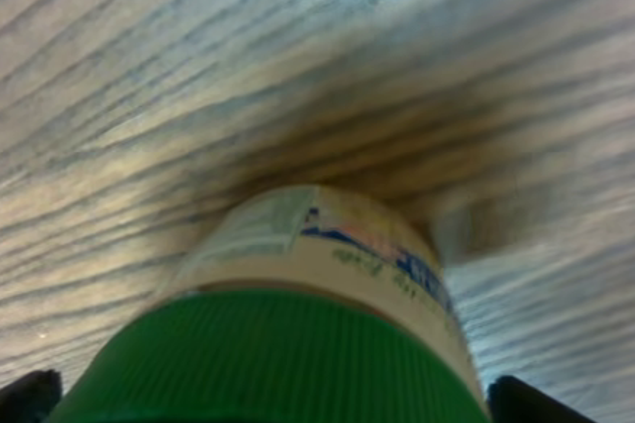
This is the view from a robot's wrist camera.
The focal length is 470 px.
Measured from the fingertips, the green lid is 4.4 centimetres away.
